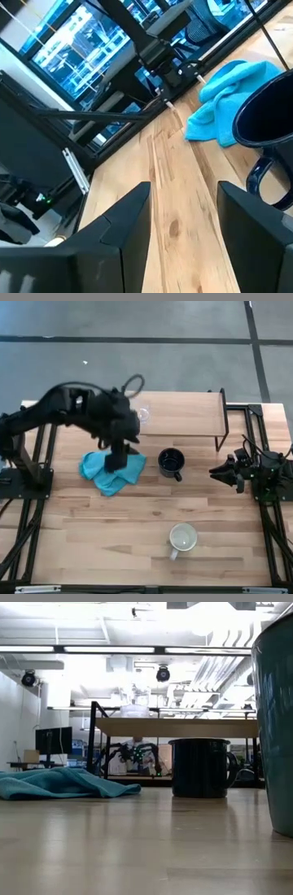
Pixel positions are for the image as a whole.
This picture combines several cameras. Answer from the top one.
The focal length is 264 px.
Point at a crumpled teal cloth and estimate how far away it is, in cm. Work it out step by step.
Position in the image: (230, 93)
Edge pixels: (202, 141), (253, 61)
Span in the image = sqrt((253 - 202)**2 + (141 - 61)**2) = 95 px
True span ~ 17.0 cm
Depth = focal length * true span / span in the image = 264 * 17.0 / 95 = 47.2 cm
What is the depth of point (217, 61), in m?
0.727
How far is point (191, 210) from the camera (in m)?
0.366
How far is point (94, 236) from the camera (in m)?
0.061
